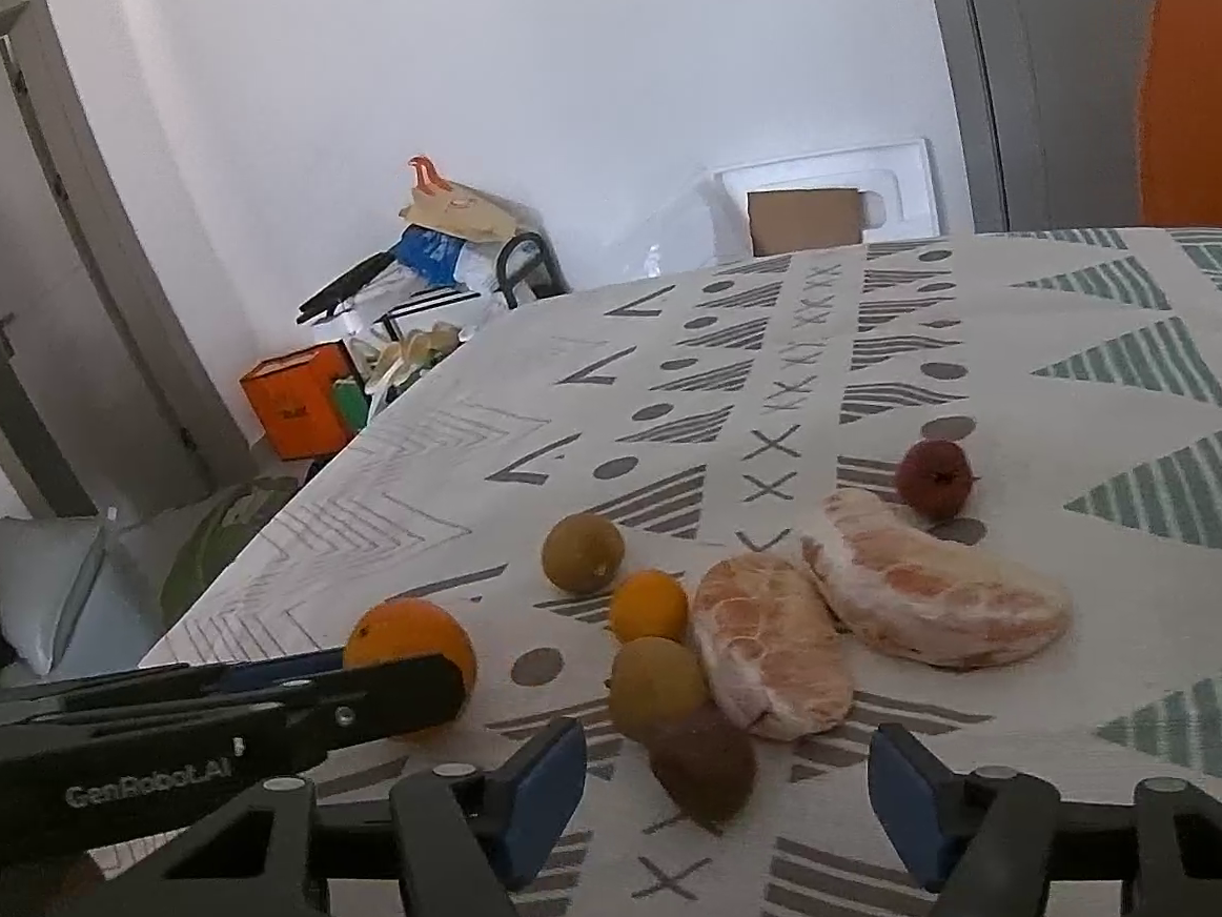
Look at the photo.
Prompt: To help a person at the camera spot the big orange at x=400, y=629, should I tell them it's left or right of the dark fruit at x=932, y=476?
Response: left

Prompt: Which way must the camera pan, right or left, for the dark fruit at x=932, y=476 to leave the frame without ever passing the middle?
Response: left

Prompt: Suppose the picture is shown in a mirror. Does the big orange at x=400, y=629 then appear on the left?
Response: no

